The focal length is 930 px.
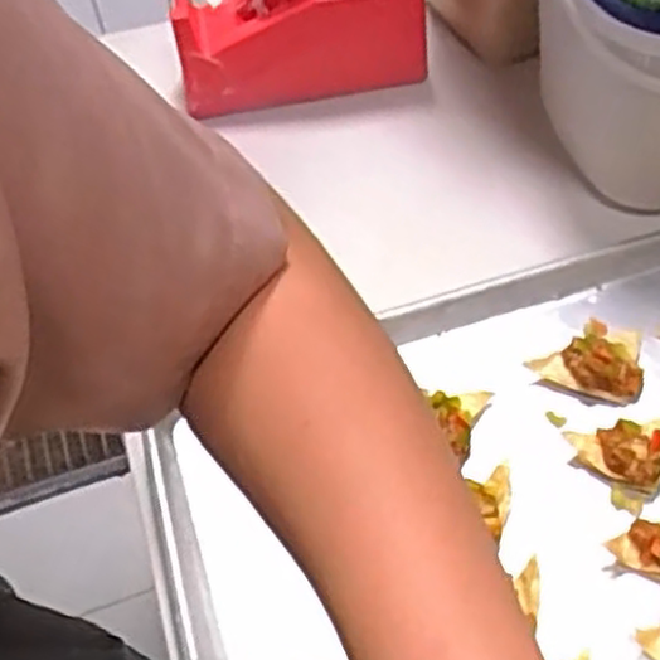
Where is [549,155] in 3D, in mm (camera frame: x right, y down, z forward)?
(180, -142, 752)

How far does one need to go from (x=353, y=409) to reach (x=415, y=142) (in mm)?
520

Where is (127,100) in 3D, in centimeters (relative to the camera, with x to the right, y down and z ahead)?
(-5.4, -6.2, 26.3)

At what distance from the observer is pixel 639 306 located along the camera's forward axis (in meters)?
0.64

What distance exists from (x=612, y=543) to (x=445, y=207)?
30.8 cm

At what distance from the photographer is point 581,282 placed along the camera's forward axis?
64.8cm

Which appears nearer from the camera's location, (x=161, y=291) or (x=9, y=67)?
(x=9, y=67)

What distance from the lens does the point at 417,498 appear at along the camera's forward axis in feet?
0.93

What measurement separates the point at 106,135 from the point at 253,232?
0.213ft

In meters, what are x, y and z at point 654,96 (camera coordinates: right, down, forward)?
(0.212, -0.152, 0.595)

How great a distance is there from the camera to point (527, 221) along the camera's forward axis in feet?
2.29

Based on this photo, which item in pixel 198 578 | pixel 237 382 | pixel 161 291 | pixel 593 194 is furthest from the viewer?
pixel 593 194

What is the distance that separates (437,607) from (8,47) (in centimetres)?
18.2

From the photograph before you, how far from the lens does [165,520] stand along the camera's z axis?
555 mm

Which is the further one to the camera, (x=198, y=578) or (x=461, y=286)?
(x=461, y=286)

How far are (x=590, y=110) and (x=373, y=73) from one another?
8.44 inches

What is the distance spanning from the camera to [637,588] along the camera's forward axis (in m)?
0.50

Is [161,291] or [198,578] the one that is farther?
[198,578]

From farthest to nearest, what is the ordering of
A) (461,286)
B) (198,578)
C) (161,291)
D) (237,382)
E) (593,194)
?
(593,194)
(461,286)
(198,578)
(237,382)
(161,291)

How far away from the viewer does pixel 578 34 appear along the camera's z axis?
61.0 centimetres

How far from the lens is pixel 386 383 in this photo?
31.2 cm

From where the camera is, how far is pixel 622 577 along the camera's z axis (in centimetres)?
50.8

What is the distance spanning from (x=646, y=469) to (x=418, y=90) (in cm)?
41.0
